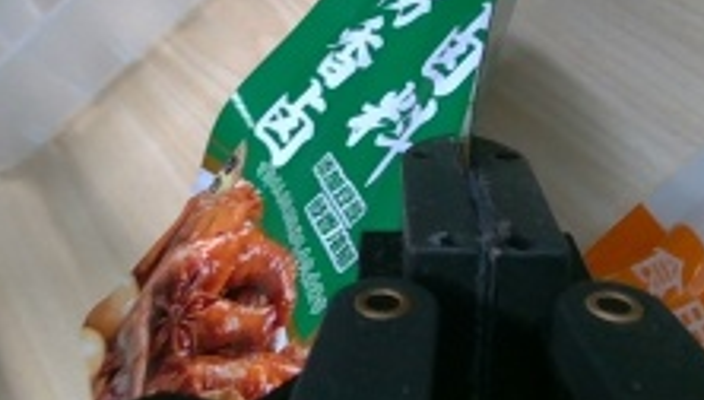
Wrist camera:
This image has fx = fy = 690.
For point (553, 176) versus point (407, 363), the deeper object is point (553, 176).
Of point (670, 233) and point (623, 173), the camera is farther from point (623, 173).
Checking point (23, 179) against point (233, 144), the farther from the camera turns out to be point (23, 179).
